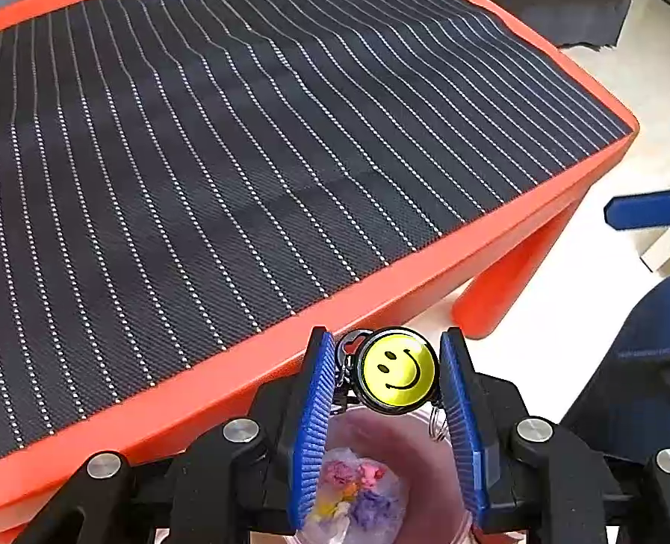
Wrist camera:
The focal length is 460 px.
Point 325,193 is how far from the camera? Answer in m.
Answer:
About 0.277 metres.
Point 492,128 is how far from the camera? Answer in m.
Answer:
About 0.337 metres.
Point 184,160 is how far from the camera? Answer in m.
Answer:
About 0.279 metres.
Point 520,50 is how far from the camera? Answer in m.
Answer:
About 0.419 metres.
